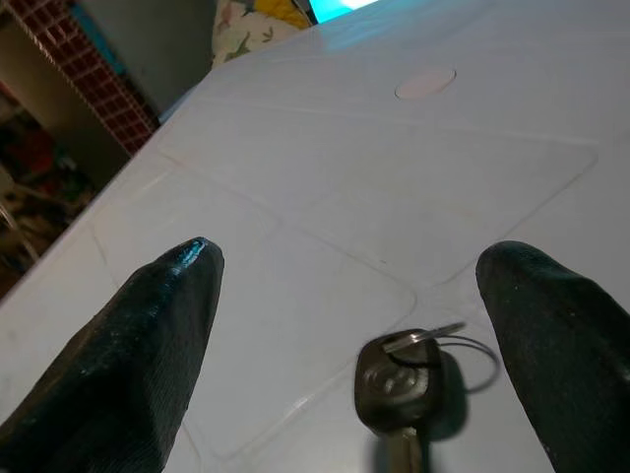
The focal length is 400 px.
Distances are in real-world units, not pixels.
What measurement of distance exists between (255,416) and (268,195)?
0.17m

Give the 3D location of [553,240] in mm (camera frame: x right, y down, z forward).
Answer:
(98, 3, 163)

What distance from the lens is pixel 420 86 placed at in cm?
32.3

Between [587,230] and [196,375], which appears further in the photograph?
[587,230]

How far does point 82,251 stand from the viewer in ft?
1.22

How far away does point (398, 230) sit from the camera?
0.680 feet

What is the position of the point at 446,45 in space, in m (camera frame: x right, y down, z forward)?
(0.121, -0.171, 0.366)

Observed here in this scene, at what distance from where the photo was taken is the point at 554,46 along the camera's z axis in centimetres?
27.9

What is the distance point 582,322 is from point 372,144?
0.23m

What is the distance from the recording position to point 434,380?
13.3 centimetres

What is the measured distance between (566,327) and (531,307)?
0.01 meters

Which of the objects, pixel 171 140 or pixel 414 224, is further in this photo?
pixel 171 140

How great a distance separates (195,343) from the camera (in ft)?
0.27

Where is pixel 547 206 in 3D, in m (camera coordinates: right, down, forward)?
(0.104, -0.012, 0.178)

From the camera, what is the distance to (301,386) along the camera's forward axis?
6.41 inches

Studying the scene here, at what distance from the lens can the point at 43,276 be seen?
372 mm

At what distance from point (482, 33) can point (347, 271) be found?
0.908 feet

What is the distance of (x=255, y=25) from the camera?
120.3 cm

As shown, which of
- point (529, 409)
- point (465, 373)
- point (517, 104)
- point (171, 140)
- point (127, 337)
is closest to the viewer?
point (127, 337)

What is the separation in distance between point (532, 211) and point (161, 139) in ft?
1.63

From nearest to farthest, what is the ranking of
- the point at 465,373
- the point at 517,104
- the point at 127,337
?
1. the point at 127,337
2. the point at 465,373
3. the point at 517,104

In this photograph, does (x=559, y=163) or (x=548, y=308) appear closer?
(x=548, y=308)

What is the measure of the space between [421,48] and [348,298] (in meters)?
0.30
